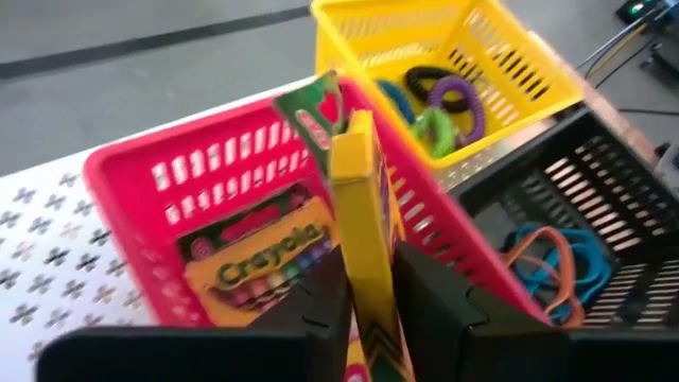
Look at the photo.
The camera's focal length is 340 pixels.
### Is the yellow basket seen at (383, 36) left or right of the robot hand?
right

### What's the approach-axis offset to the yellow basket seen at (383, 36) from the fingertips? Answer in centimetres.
15.5 centimetres.

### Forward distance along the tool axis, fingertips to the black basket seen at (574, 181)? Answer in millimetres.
142 millimetres ahead.

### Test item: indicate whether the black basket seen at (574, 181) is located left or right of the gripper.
Going by the photo, right.

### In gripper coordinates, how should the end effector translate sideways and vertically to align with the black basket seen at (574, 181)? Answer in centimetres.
To line the gripper up with the black basket seen at (574, 181) in its own frame, it should move 16.0 centimetres to the right and 2.1 centimetres down.

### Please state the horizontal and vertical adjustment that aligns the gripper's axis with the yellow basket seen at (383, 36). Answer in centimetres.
Shift 1.7 centimetres to the right and 7.7 centimetres up.

